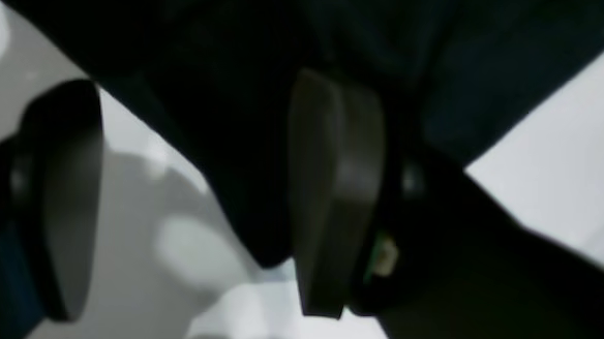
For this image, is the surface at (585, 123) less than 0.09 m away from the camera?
No

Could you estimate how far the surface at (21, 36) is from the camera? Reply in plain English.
The depth is 0.141 m.

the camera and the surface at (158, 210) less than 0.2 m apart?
Yes

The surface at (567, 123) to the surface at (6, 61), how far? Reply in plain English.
Somewhere around 0.170 m.

